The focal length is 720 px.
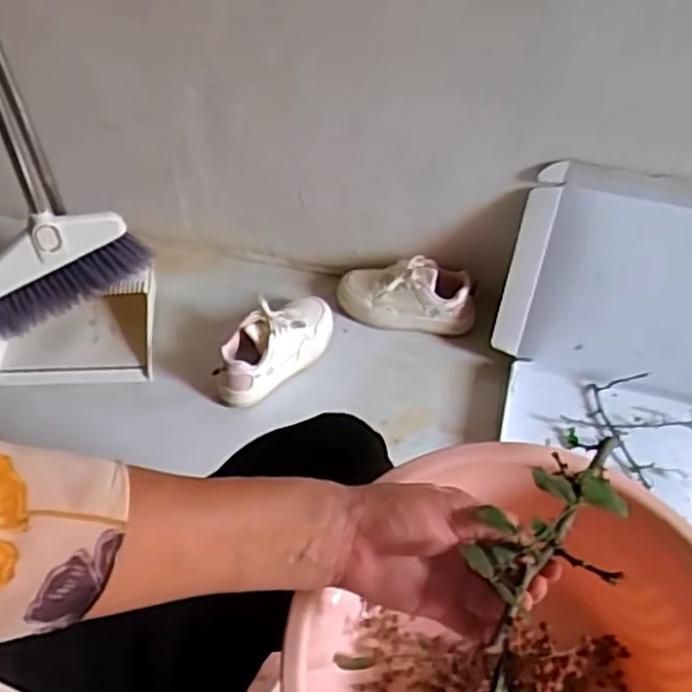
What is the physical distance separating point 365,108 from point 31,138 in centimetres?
50.1

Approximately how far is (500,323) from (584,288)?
14.2cm

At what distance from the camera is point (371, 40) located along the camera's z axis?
1.02 metres

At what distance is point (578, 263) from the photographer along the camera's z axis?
1136mm

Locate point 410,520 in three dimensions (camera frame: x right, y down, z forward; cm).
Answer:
(3.7, 10.1, 41.7)

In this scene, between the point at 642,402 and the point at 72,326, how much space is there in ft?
3.21

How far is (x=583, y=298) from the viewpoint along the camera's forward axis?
3.796 feet

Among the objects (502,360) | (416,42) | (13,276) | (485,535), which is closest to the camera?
(485,535)

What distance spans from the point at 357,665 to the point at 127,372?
782mm

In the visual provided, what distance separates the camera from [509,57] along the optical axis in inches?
38.57

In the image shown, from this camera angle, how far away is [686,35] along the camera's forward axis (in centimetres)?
90.2

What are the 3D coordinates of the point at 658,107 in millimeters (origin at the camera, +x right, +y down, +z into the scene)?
(419, -320, 969)

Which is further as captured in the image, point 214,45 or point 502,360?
point 502,360

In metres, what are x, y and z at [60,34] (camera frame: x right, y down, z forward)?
(-0.432, -0.471, 1.093)

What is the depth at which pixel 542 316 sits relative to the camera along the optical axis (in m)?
1.19

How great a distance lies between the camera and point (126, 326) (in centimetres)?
128.2

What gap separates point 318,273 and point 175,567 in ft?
3.27

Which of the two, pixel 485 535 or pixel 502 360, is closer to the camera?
pixel 485 535

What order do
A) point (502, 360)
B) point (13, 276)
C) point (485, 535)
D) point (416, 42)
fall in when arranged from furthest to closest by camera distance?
point (502, 360)
point (13, 276)
point (416, 42)
point (485, 535)

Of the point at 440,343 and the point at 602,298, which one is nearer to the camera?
the point at 602,298

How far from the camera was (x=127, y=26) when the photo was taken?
1.07 m

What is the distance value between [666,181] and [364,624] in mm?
765

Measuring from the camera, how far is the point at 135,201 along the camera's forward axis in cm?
132.7
